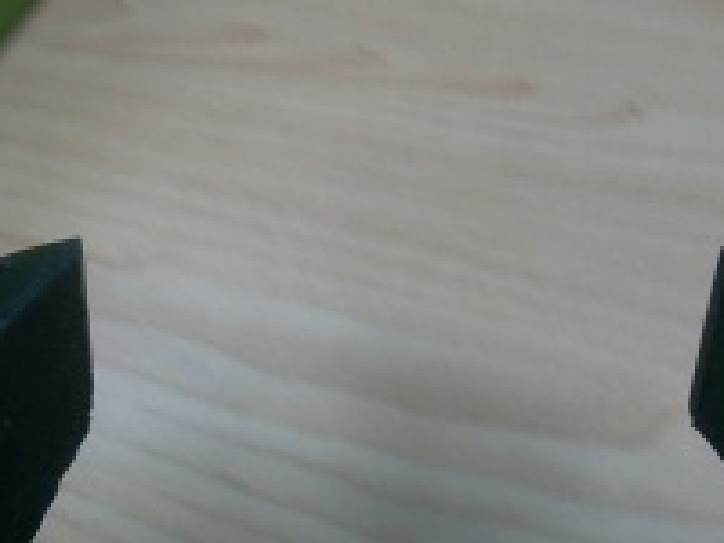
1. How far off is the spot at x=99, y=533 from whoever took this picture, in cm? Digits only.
16.4
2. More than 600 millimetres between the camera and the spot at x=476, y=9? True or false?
false
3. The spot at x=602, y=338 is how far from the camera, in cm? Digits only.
19.7
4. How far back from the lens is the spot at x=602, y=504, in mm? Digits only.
174
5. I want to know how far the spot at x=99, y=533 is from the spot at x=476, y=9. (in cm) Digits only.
19.9
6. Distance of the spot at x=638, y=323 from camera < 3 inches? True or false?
false
